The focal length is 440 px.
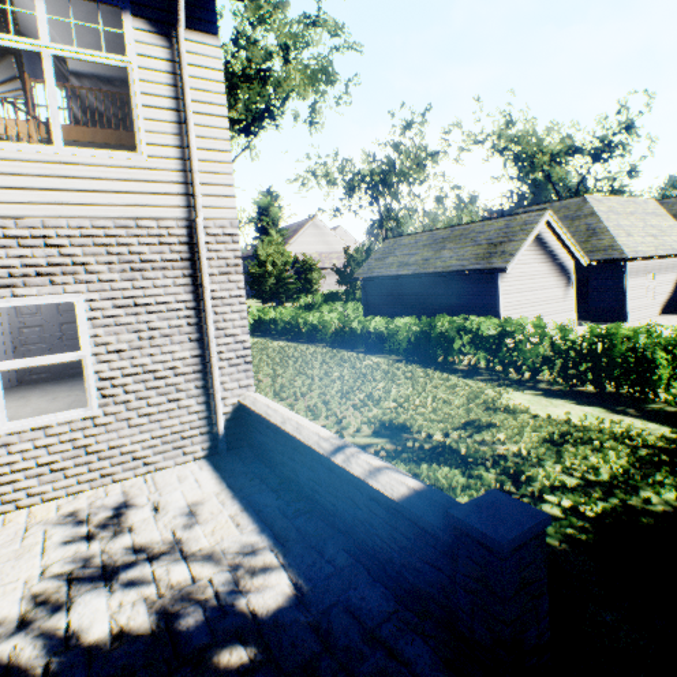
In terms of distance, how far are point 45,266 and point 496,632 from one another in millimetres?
6038

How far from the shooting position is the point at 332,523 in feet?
15.1

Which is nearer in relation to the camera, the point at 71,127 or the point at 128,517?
the point at 128,517

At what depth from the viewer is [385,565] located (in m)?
3.78

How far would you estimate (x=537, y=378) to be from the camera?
12.9 meters

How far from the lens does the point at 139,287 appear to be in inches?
242

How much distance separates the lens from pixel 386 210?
3520 centimetres

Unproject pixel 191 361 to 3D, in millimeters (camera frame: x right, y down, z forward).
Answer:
(-2108, 304, 6575)

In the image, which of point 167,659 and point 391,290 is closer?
point 167,659

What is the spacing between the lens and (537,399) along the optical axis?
10.6 meters

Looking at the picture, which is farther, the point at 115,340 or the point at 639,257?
the point at 639,257

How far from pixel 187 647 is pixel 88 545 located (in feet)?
6.87

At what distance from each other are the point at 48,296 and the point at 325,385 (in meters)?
6.02

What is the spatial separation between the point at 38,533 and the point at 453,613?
14.9ft

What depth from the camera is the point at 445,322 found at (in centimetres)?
1632

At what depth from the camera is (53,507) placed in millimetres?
5746

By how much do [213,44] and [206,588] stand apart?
6.89m

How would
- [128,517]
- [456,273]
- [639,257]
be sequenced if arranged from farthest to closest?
1. [639,257]
2. [456,273]
3. [128,517]

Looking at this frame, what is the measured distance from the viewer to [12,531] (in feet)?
17.3

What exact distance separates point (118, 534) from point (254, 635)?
2343 mm

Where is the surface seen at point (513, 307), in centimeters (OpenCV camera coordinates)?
(727, -130, 1746)

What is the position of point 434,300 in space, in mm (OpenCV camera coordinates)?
(4611, -1824, 20332)

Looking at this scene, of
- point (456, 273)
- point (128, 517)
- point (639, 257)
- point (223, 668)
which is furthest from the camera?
point (639, 257)
